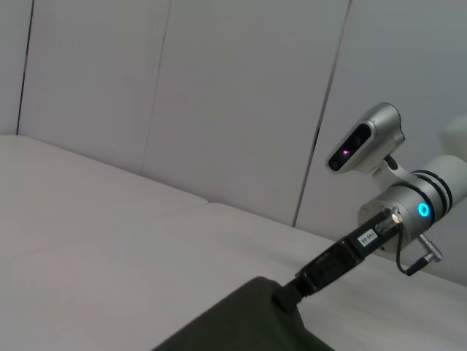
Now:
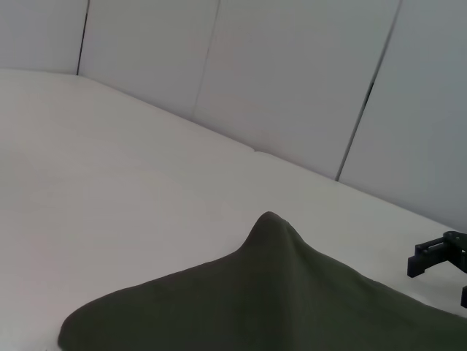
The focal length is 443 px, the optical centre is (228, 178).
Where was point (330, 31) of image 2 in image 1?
[274, 81]
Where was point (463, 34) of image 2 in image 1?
[401, 79]
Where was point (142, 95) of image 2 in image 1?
[87, 151]
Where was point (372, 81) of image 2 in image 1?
[318, 128]
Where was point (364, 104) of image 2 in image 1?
[313, 151]
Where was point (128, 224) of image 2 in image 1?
[67, 311]
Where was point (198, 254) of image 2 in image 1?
[148, 339]
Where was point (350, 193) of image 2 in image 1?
[307, 241]
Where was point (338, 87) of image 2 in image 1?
[286, 135]
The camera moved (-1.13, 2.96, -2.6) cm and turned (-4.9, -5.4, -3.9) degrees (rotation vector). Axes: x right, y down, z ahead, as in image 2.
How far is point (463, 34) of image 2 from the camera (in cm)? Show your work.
Same point in image 1: (401, 79)
Lens distortion: small
Corrected for the turn = (401, 79) rotated by (4.9, 5.4, 3.9) degrees = (464, 47)
Disparity in y = 47 − 34 = 13 px
Pixels from centre = 47 − 178 = -131 px
Depth = (focal length × move down − pixels from centre × move ahead) / disparity = (443 × 2.96 − (-131) × (-2.6)) / 13 = (1311.28 − 340.6) / 13 = 970.68 / 13 = 74.7 cm
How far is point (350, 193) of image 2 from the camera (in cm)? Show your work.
Same point in image 1: (307, 241)
Lens distortion: small
Corrected for the turn = (307, 241) rotated by (4.9, 5.4, 3.9) degrees = (347, 210)
Disparity in y = 210 − 193 = 17 px
Pixels from centre = 210 − 178 = 32 px
Depth = (focal length × move down − pixels from centre × move ahead) / disparity = (443 × 2.96 − 32 × (-2.6)) / 17 = (1311.28 − (-83.2)) / 17 = 1394.48 / 17 = 82.0 cm
